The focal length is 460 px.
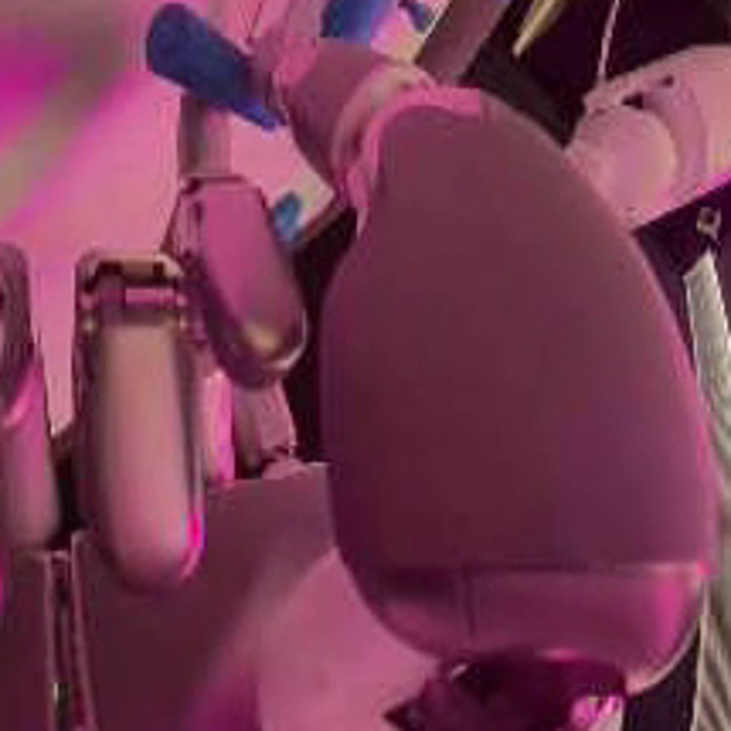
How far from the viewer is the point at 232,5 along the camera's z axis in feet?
0.418

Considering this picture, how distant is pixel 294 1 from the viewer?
0.136 meters

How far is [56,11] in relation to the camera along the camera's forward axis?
77 millimetres

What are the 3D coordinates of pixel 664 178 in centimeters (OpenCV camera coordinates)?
(27.7, -11.7, 35.6)

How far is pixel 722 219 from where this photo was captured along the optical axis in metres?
2.418

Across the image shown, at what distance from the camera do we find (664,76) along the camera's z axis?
1.148 ft

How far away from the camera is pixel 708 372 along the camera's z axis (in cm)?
223.9

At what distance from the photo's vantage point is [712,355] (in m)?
2.258

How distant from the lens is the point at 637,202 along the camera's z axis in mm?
366

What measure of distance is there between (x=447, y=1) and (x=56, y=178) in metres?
0.341

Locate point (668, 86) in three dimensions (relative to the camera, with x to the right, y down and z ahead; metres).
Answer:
(0.294, -0.187, 0.347)

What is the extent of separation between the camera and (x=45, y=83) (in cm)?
9.0

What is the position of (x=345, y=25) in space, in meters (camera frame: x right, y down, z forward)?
(-0.006, -0.104, 0.154)
